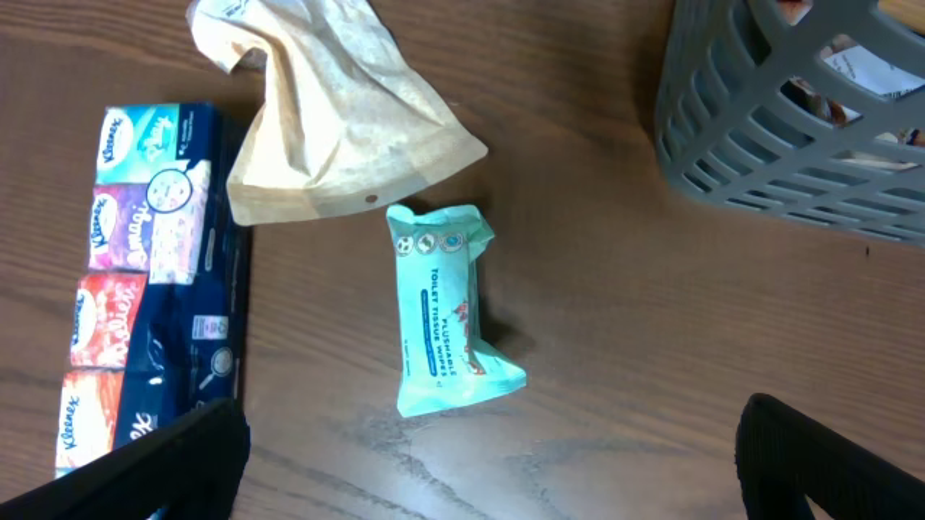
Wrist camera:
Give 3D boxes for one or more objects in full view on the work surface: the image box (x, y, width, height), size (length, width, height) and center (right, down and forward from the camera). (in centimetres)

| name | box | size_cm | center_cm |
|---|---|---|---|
| toilet tissue wipes packet | [386, 205, 140, 212] | [12.5, 7.4, 5.2] | [-0.6, 2.7, 28.4] |

